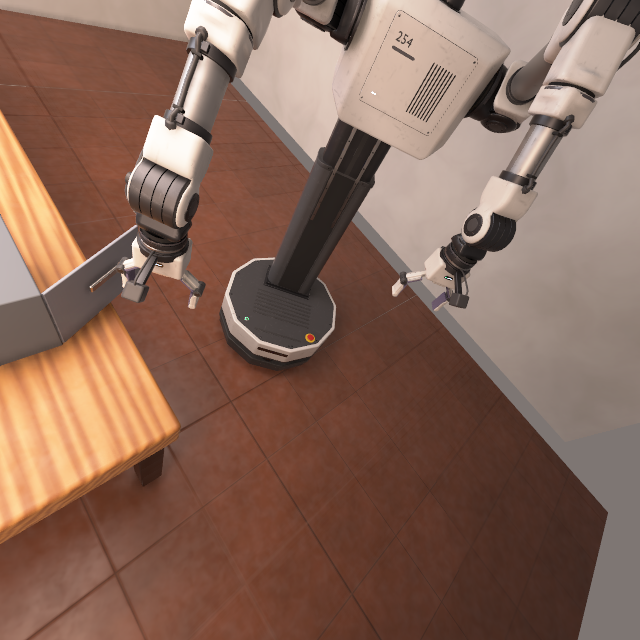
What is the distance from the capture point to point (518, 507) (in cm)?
178.5

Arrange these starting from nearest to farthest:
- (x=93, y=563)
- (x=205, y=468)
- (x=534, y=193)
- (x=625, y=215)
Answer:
(x=534, y=193) → (x=93, y=563) → (x=205, y=468) → (x=625, y=215)

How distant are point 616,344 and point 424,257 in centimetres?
124.7

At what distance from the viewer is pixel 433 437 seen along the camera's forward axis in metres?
1.81

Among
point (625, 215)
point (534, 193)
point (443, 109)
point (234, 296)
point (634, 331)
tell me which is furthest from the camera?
point (634, 331)

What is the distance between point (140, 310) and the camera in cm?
154.9

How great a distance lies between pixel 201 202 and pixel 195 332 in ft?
3.18

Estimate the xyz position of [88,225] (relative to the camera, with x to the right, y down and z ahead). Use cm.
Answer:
(-119.8, -48.9, 168.6)

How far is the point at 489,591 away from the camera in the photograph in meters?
1.48

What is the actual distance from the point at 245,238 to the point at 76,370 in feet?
5.05

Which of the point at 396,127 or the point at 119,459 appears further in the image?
the point at 396,127

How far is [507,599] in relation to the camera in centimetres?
149.0

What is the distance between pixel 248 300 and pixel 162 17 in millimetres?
3204

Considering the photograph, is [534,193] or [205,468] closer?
[534,193]

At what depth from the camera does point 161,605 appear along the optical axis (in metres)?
1.05

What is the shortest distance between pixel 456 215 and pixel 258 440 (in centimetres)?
188.2

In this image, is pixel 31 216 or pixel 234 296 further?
pixel 234 296

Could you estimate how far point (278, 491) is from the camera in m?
1.36

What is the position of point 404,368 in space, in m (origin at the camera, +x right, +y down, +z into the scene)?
(0.521, 0.299, 2.008)

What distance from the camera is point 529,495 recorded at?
185.8 cm

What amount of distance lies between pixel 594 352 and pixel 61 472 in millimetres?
2466

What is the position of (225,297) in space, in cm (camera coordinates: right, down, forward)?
(-43.0, -10.2, 148.2)

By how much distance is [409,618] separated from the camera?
4.257ft
